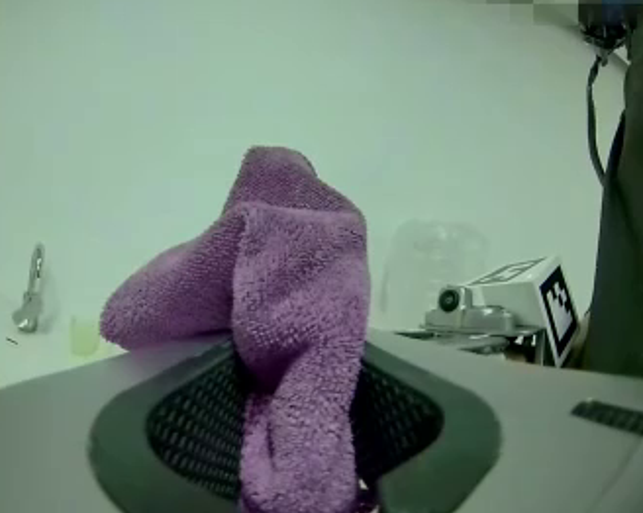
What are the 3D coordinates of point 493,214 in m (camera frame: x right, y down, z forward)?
(0.656, -0.137, 1.058)

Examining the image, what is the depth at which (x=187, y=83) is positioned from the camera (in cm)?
77.7

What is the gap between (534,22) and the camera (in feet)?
3.805

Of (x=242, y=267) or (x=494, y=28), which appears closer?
(x=242, y=267)

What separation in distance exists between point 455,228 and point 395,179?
30.8cm

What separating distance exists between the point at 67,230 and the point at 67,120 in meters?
0.365

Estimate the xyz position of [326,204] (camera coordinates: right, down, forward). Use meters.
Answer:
(0.002, -0.019, 0.106)

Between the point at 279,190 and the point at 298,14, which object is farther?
the point at 298,14

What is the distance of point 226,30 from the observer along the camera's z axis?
0.798 metres

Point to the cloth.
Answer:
(295, 271)

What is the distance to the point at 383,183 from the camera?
0.942m

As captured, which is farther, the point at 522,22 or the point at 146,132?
the point at 522,22

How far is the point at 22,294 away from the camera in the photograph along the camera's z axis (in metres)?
0.657

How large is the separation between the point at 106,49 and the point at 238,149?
62.4cm

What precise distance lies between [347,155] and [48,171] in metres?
0.978

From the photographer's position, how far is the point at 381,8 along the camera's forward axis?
0.937 metres

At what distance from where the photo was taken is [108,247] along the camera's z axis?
2.443 ft

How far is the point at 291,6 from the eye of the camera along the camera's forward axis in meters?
0.849
